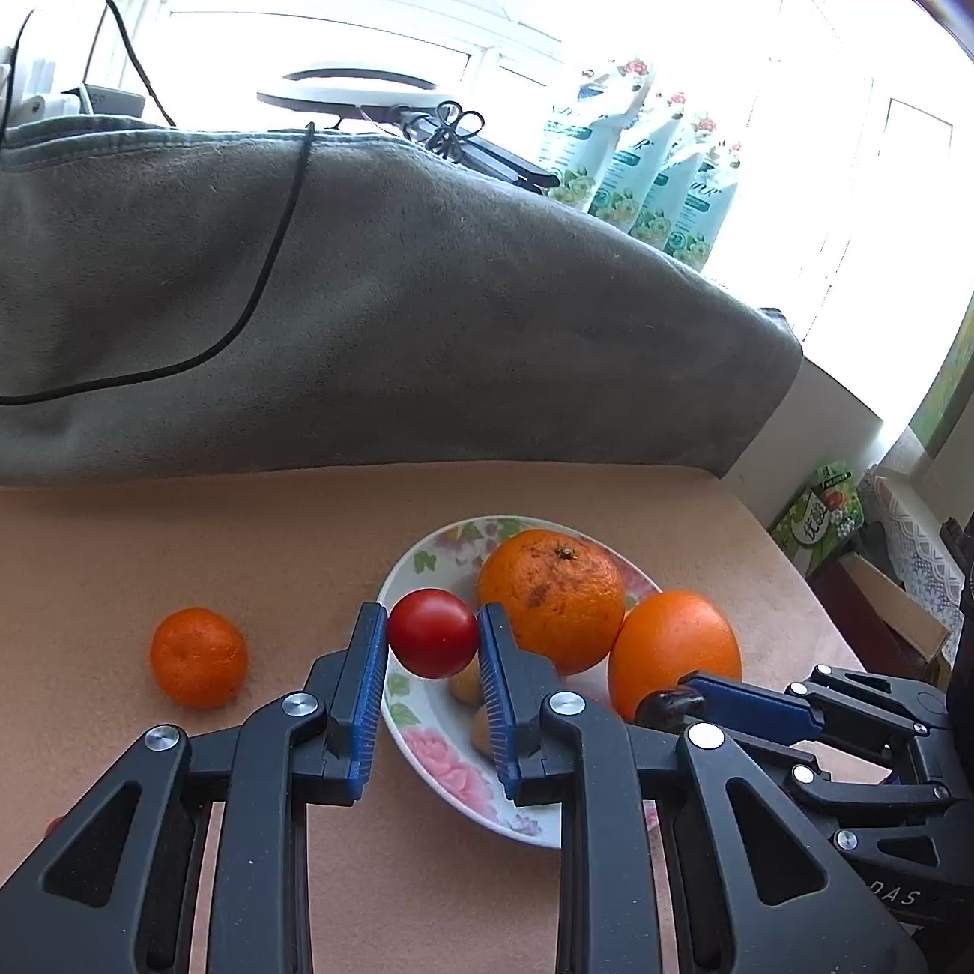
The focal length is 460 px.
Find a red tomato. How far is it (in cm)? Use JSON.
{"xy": [433, 634], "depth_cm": 11.0}
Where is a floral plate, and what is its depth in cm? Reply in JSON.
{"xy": [442, 771], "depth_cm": 14.4}
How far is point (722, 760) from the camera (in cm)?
5.6
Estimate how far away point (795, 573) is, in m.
0.361
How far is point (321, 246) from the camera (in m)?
0.179
